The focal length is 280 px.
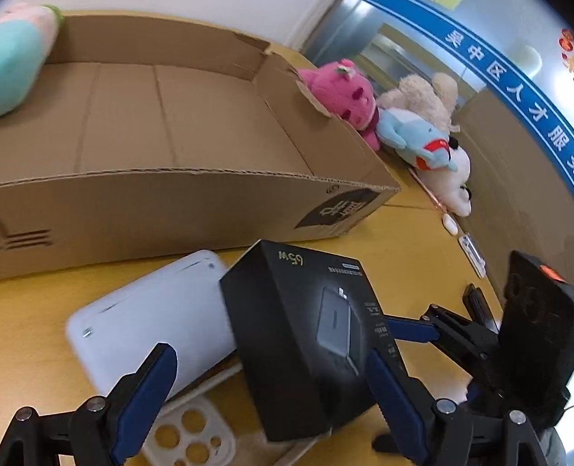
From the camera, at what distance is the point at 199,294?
15.0 centimetres

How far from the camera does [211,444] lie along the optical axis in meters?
0.119

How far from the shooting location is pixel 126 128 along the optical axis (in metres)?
0.222

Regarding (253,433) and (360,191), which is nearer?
(253,433)

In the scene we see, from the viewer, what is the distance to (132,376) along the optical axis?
7.5 cm

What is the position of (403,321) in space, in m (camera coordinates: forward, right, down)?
(0.198, 0.093, 0.067)

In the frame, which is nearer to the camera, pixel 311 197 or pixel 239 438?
pixel 239 438

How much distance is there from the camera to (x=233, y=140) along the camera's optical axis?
291mm

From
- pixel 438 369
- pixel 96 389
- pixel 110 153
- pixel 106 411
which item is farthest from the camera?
pixel 438 369

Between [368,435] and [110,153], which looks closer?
[368,435]

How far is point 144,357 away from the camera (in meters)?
0.114

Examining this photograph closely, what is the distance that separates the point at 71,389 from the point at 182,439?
6.8 cm

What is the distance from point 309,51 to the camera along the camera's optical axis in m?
0.899

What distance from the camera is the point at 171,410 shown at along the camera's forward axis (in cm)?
12.0

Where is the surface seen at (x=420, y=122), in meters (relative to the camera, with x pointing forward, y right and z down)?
(0.486, 0.267, -0.229)

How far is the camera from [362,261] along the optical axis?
292mm

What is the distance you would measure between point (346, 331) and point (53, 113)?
0.315 m

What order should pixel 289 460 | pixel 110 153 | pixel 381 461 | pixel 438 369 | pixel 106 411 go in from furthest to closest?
pixel 438 369 → pixel 110 153 → pixel 381 461 → pixel 289 460 → pixel 106 411

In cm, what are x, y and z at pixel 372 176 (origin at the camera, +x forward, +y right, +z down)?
(27.3, 8.7, -5.9)

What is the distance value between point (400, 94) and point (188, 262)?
24.14 inches

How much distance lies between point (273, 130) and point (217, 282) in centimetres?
25.2

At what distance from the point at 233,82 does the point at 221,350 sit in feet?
1.311

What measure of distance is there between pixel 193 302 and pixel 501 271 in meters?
0.726
